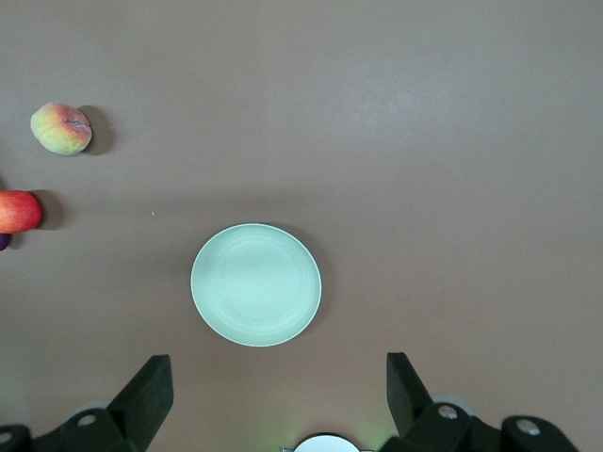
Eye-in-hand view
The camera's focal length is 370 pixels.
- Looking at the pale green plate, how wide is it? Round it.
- ~0.22 m
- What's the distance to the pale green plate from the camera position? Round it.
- ~0.63 m
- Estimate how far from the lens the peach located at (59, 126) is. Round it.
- ~0.53 m
